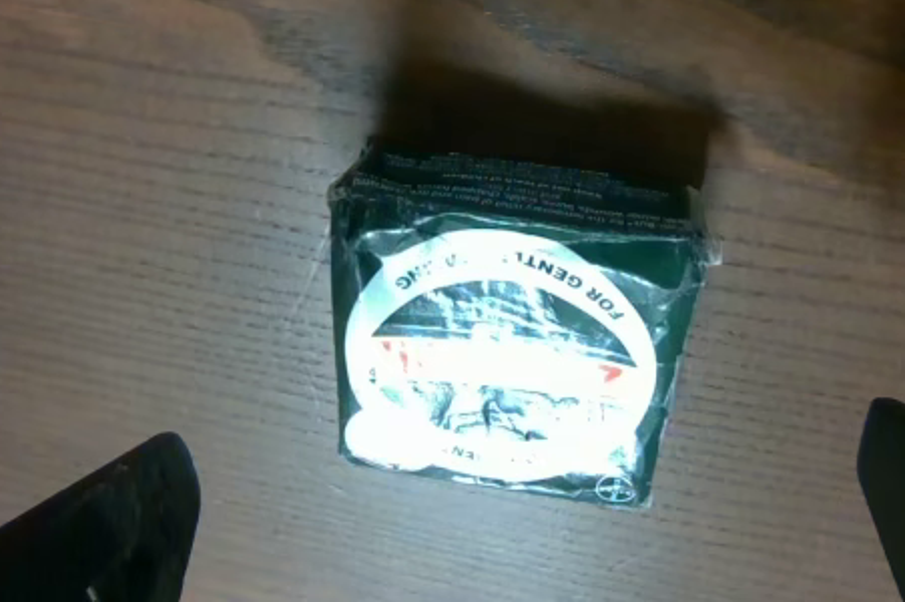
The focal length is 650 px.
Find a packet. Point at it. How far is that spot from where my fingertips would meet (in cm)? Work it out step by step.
Where the fingertips would meet: at (508, 477), depth ≈ 9.5 cm
Packet: at (522, 267), depth ≈ 10.7 cm
Ahead = object depth - fingertip depth = 10.7 - 9.5 = 1.2 cm
Right of the fingertips ≈ 0.2 cm
Down from the fingertips ≈ -3.0 cm
Distance = sqrt(ahead^2 + right^2 + down^2) = sqrt(1.2^2 + 0.2^2 + (-3.0)^2) = 3.2 cm
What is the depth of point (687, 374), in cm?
14.1
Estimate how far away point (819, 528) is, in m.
0.156
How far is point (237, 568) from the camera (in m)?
0.189
